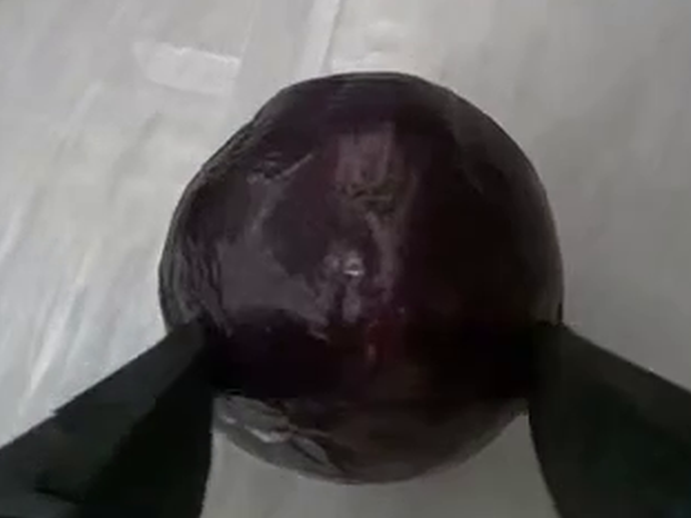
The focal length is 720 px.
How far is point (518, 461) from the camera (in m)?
0.14
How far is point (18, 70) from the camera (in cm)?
16.3
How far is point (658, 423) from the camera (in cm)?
7.2
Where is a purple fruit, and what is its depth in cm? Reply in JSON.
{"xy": [358, 261], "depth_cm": 9.6}
